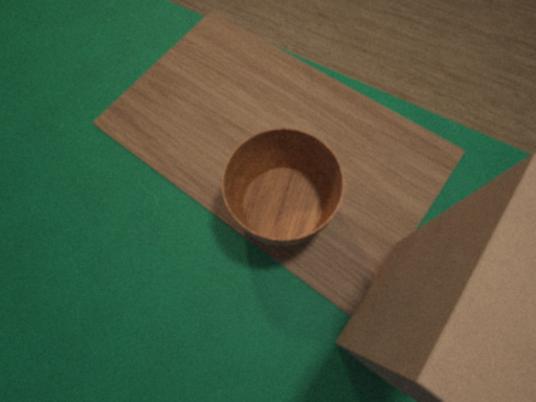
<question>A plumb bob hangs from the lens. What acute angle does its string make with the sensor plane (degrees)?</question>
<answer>70</answer>
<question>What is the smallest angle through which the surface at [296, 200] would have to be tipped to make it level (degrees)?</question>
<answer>0</answer>
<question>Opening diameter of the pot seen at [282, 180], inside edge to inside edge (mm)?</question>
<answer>118</answer>
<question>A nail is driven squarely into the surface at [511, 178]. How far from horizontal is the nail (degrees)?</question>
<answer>0</answer>
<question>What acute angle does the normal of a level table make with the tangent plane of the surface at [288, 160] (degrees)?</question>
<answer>18</answer>
